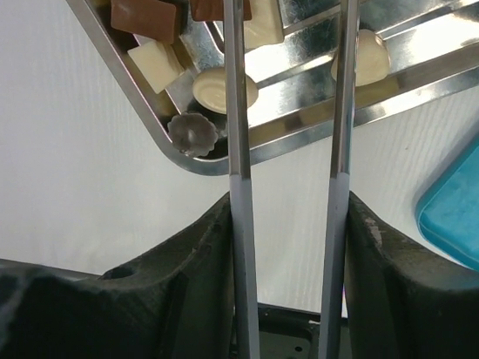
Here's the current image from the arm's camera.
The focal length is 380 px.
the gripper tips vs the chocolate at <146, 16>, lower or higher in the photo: Lower
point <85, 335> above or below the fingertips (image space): Below
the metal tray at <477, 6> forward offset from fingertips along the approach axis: 10.4cm
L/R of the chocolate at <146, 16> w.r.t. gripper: Left
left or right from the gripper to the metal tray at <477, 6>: Right
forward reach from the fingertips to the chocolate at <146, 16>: 10.2cm
